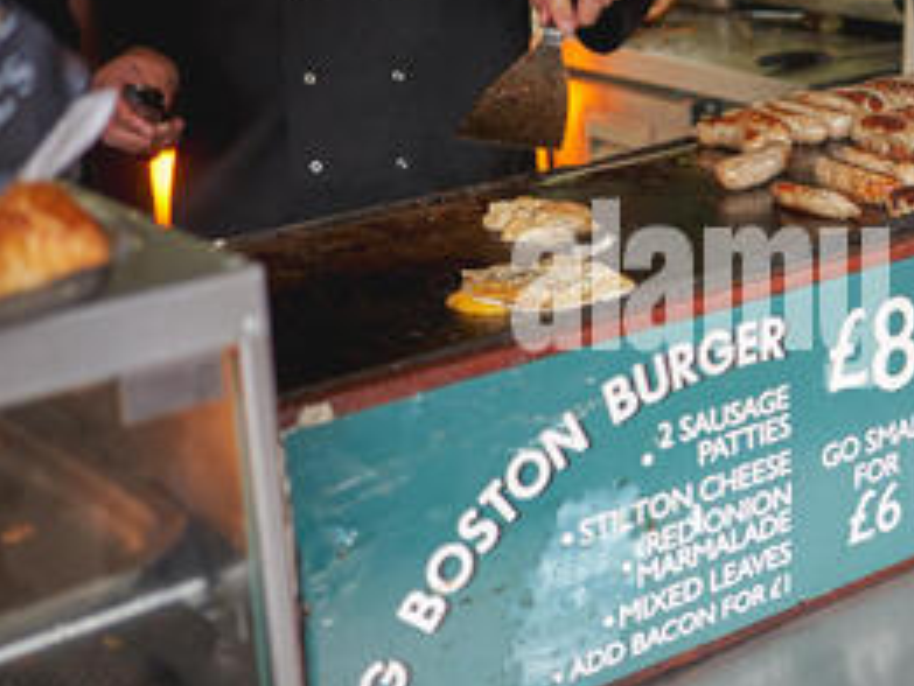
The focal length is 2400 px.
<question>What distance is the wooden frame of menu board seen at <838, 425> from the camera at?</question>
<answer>about 2.307 m</answer>
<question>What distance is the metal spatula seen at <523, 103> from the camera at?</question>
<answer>about 2.698 m</answer>
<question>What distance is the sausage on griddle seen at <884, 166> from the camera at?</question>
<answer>about 2.544 m</answer>
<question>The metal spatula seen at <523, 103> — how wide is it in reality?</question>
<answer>about 0.093 m</answer>
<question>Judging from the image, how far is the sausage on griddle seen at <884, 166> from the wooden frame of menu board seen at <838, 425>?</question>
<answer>about 0.362 m</answer>
